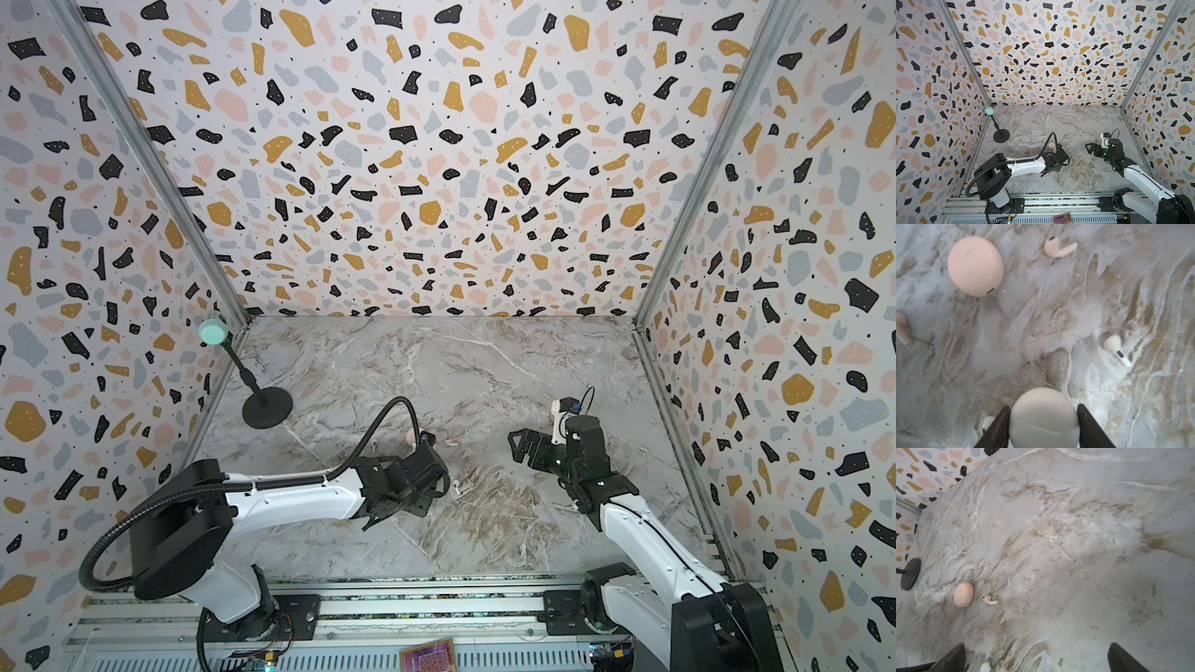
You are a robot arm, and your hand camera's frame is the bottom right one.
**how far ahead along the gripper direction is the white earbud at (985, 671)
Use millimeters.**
The white earbud at (985, 671): 74 millimetres.

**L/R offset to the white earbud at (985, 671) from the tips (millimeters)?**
From here, 78 millimetres to the left.

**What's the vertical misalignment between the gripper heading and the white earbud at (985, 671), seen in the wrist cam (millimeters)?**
Go 150 millimetres down.

